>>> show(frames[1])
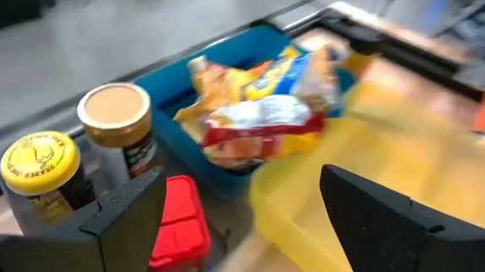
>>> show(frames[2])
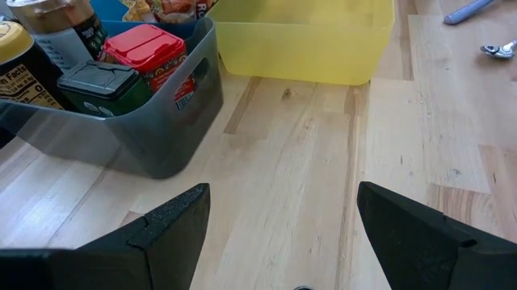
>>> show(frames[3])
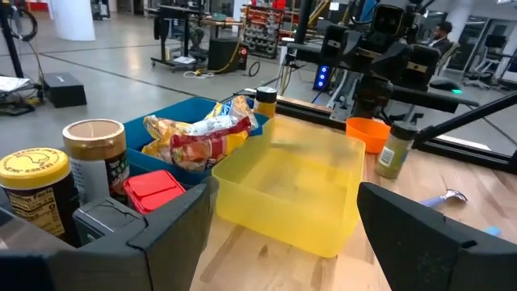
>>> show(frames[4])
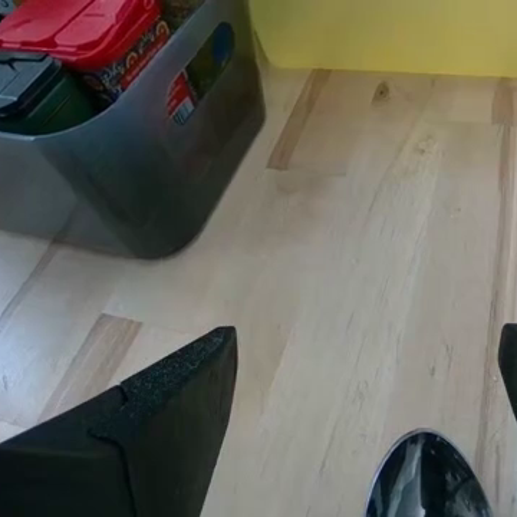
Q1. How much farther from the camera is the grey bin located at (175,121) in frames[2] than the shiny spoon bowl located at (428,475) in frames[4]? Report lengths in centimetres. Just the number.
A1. 6.9

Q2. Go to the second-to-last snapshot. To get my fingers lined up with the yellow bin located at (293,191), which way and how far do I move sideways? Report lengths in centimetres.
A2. 4.1 to the right

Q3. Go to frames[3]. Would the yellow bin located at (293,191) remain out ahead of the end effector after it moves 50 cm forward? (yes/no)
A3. No.

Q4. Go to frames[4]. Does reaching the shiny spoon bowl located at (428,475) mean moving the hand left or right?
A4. right

